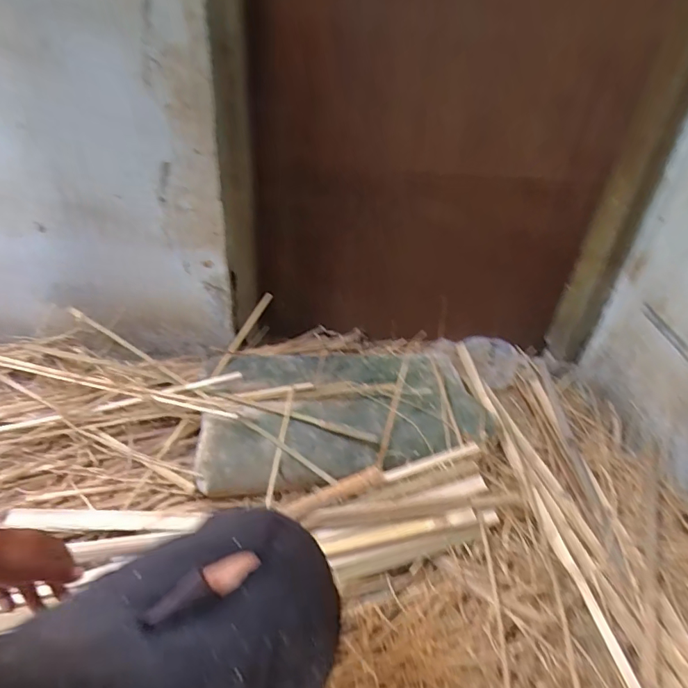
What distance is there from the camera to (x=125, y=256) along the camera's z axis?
41.07 inches

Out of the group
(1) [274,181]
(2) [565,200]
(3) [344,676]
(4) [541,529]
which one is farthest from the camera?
(2) [565,200]

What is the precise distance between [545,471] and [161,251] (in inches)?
36.30

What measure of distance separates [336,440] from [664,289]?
2.301ft

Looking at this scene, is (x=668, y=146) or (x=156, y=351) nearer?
(x=668, y=146)

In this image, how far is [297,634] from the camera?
0.347 m

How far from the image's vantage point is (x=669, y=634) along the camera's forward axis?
25.48 inches

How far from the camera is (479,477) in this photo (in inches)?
32.22

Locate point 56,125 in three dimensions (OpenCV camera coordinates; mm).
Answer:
(-543, -413, 890)

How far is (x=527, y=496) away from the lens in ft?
2.770

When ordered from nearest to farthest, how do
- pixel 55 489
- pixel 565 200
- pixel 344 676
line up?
pixel 344 676
pixel 55 489
pixel 565 200

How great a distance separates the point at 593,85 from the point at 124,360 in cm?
120.7

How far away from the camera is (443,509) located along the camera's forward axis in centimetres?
77.1

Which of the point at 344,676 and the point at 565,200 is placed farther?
the point at 565,200

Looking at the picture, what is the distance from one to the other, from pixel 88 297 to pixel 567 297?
1.164 m

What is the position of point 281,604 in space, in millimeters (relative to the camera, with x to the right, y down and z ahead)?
(-46, 193, 349)

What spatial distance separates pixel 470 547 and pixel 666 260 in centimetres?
66.9

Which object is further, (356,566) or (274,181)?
(274,181)

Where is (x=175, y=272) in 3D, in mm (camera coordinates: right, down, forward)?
(-380, -160, 1062)

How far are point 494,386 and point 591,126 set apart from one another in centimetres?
63.4

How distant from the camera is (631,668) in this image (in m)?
0.575

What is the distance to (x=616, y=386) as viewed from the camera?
104.9 centimetres

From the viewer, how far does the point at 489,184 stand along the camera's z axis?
3.665 feet
